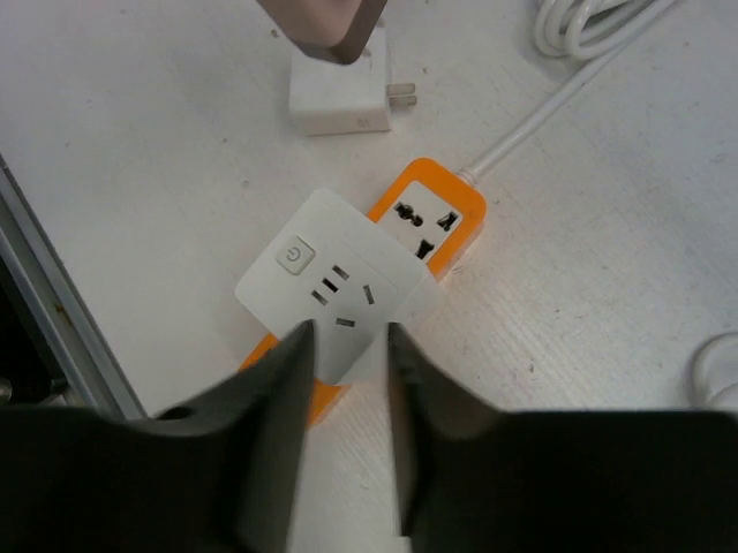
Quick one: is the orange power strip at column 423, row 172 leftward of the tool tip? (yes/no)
no
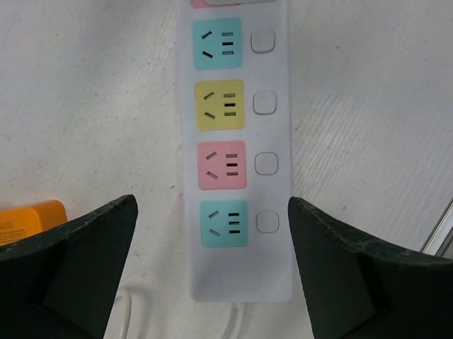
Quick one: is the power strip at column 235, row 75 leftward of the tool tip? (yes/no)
no
